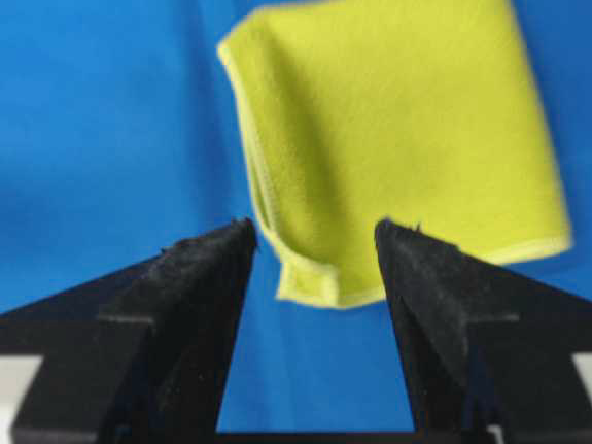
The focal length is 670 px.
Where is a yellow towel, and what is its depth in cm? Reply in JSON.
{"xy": [387, 99], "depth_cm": 32.6}
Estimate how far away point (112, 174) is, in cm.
35.5
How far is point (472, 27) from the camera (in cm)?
32.6
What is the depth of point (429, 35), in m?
0.328
